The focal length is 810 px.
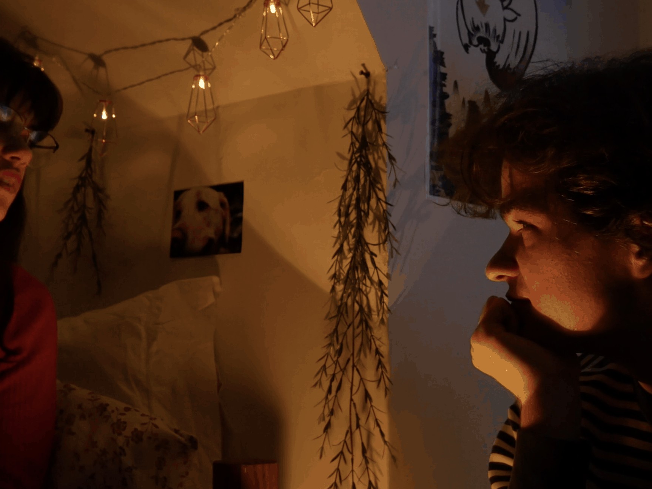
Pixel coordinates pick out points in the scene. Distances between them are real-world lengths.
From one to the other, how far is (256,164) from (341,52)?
14.7 inches

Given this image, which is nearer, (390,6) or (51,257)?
(390,6)

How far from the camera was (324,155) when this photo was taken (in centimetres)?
187

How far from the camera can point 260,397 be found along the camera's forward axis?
6.40 feet

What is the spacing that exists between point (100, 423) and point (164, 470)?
0.17 meters

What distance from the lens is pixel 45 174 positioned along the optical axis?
249 centimetres

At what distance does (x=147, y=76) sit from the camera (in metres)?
2.22

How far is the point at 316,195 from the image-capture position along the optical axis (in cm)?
188

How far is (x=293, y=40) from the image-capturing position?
1.86 meters

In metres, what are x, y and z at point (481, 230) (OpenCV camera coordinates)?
(0.39, -0.04, 2.01)

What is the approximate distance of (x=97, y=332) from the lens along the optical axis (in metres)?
2.05

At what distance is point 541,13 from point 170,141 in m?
1.13

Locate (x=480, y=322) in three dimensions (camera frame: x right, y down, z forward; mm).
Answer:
(232, 116, 1215)

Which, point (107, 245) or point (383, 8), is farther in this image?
point (107, 245)

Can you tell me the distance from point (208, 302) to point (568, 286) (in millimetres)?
1187

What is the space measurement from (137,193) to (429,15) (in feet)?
3.20

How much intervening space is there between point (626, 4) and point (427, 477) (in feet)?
5.72

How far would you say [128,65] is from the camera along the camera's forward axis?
2241 millimetres

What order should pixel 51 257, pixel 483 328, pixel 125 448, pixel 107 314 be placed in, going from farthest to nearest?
pixel 51 257, pixel 107 314, pixel 125 448, pixel 483 328

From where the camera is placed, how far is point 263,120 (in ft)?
6.59

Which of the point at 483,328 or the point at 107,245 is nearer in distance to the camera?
the point at 483,328

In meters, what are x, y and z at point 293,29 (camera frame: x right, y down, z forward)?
(-0.07, -0.50, 1.84)

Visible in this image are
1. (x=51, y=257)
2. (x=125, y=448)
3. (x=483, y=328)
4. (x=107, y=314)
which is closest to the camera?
(x=483, y=328)
